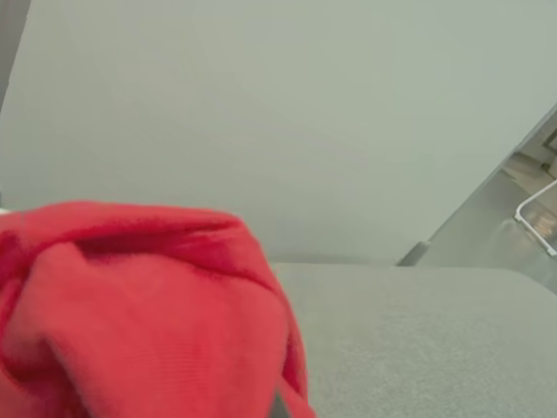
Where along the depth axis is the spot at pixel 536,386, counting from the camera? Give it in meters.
That's 0.535 meters.
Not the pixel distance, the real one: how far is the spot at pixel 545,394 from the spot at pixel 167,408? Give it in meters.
Looks like 0.569 meters.
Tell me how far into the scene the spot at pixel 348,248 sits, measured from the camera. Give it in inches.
The spot at pixel 348,248 sits about 40.6 inches away.
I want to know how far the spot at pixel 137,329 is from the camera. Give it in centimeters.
It's 7.3 centimeters away.
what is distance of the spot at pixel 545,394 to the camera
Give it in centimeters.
I'd say 53.2 centimeters.
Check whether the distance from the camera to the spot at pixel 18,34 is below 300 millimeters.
No
